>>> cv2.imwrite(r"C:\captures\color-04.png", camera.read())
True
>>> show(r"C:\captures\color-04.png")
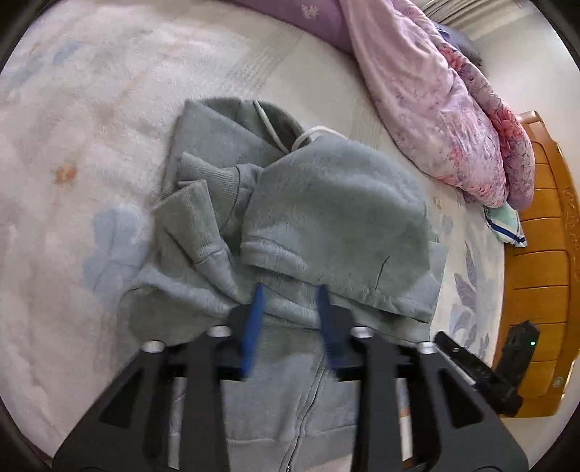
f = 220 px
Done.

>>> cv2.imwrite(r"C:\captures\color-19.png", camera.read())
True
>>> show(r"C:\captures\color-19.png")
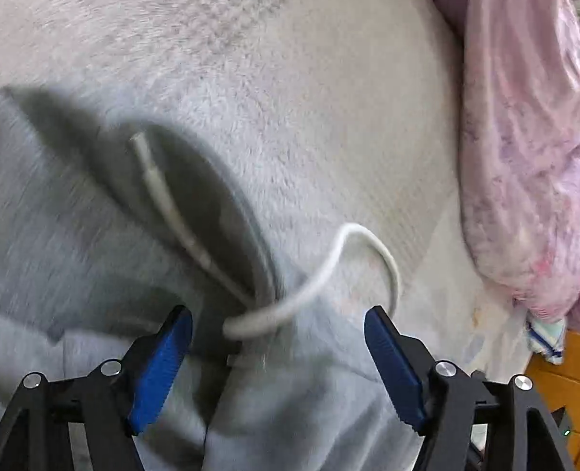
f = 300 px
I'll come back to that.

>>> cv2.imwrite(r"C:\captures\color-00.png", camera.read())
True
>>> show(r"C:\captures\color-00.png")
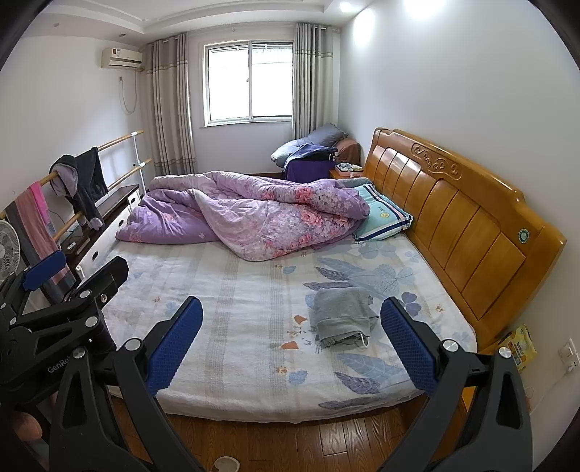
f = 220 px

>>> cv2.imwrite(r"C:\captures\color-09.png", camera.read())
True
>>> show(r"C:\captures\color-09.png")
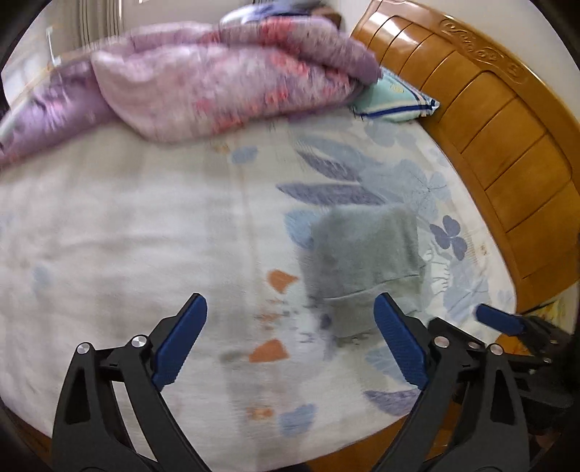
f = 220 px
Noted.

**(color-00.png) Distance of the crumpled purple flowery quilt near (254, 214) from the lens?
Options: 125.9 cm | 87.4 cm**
125.9 cm

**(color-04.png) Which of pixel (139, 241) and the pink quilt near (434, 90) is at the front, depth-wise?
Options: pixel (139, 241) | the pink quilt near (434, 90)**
pixel (139, 241)

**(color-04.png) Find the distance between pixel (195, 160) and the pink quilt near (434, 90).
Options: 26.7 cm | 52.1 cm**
52.1 cm

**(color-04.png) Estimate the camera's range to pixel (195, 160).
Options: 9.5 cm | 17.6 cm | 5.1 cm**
17.6 cm

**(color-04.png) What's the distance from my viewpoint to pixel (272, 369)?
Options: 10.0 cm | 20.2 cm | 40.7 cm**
20.2 cm

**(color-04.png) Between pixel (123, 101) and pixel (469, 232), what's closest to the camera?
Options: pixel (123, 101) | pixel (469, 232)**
pixel (123, 101)

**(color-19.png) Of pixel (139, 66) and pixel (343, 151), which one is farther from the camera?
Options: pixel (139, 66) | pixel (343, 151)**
pixel (343, 151)

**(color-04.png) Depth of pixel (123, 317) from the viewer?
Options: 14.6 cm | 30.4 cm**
14.6 cm

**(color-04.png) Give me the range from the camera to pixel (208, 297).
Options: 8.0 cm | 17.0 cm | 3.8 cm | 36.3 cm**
17.0 cm

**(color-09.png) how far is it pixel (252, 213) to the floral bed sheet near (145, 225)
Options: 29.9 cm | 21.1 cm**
21.1 cm

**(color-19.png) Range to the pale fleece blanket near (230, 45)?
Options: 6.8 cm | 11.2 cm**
11.2 cm

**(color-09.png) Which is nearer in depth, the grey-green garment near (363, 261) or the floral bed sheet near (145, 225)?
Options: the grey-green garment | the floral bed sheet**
the grey-green garment

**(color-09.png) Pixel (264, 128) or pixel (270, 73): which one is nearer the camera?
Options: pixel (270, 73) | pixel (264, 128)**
pixel (270, 73)

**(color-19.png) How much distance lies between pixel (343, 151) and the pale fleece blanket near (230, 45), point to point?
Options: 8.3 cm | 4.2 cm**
8.3 cm

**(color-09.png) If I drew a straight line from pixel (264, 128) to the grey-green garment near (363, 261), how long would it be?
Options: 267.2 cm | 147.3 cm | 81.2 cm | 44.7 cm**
44.7 cm

